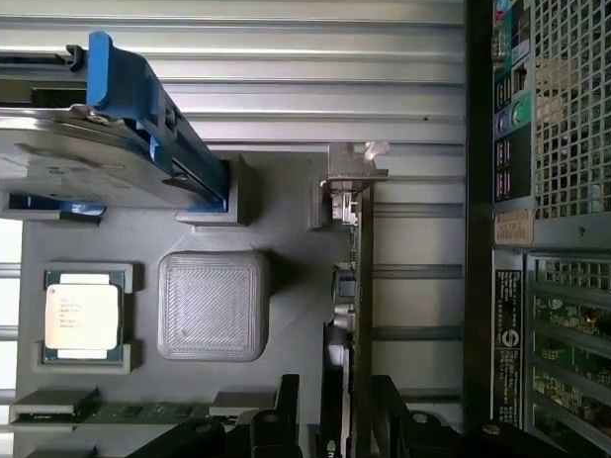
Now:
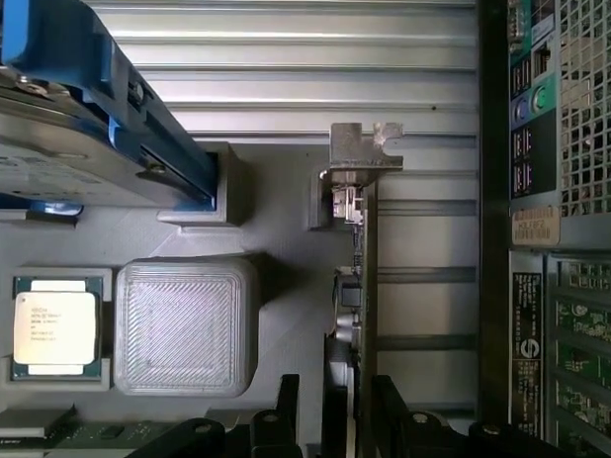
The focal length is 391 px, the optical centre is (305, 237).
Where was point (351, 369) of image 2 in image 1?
[347, 350]
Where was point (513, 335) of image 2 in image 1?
[495, 326]
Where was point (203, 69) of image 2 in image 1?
[214, 83]
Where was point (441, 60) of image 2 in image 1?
[432, 75]
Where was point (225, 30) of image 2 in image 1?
[235, 46]
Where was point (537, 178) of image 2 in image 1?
[516, 184]
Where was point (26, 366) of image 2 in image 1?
[55, 351]
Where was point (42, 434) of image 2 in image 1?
[70, 411]
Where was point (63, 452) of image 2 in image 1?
[90, 427]
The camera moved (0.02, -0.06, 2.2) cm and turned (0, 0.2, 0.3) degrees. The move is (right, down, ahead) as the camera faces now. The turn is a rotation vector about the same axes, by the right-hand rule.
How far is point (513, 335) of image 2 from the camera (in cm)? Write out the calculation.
Match in image 1: (495, 326)
Lens distortion: small
With the camera's turn undone = (495, 326) rotated by (0, -0.2, -0.3) degrees = (494, 325)
Disparity in x = 494 − 513 = -19 px
Pixels from centre = 494 − 305 = 189 px
Depth = (focal length × move right − pixels from centre × move ahead) ÷ disparity = (391 × 0.02 − 189 × 2.2) ÷ (-19) = (7.82 − 415.8) ÷ (-19) = -407.98 ÷ (-19) = 21.5 cm
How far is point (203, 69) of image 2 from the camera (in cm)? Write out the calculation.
Match in image 1: (214, 83)
Lens distortion: small
With the camera's turn undone = (214, 83) rotated by (0, -0.2, -0.3) degrees = (212, 83)
Disparity in y = 83 − 69 = 14 px
Pixels from centre = 83 − 237 = -154 px
Depth = (focal length × move down − pixels from centre × move ahead) ÷ disparity = (391 × (-0.06) − (-154) × 2.2) ÷ 14 = (-23.46 − (-338.8)) ÷ 14 = 315.34 ÷ 14 = 22.5 cm
